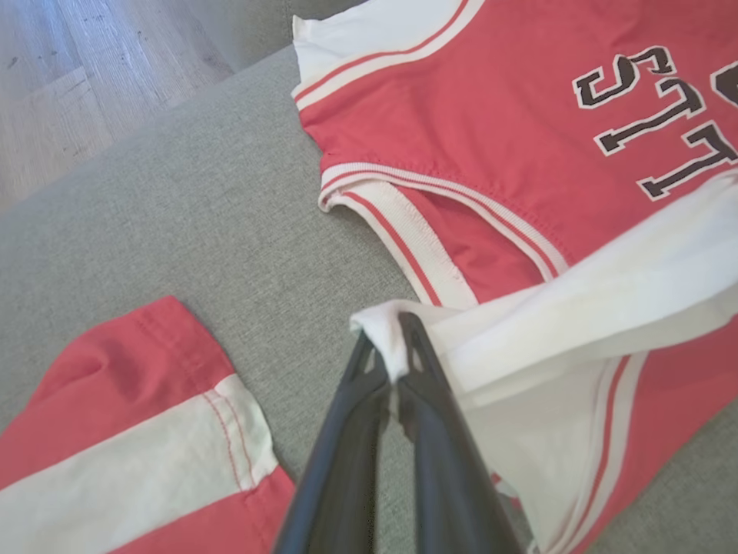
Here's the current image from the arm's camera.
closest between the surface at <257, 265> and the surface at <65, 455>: surface at <65, 455>
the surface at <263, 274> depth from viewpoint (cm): 18.7
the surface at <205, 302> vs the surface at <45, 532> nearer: surface at <45, 532>
